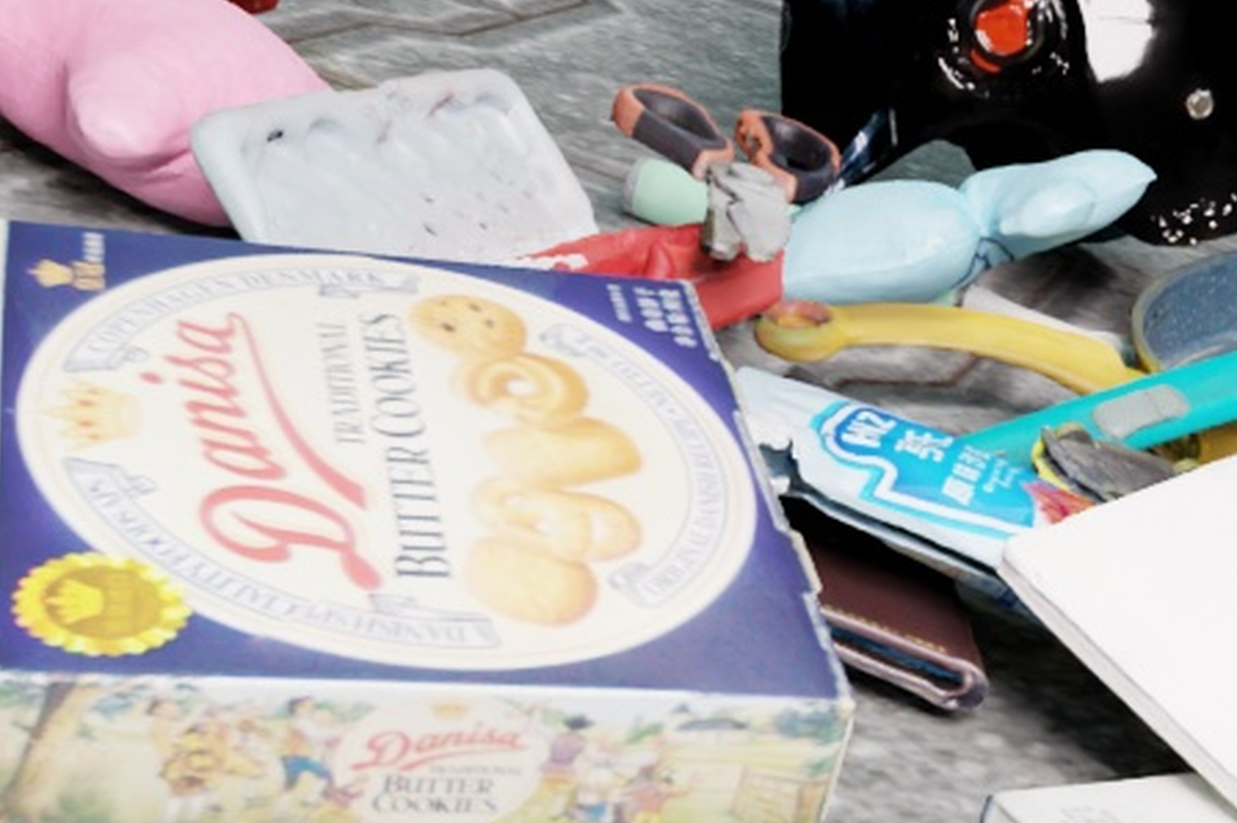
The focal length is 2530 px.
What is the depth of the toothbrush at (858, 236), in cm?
102.8
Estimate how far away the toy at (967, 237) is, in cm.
95.1
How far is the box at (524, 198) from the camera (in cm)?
83.8
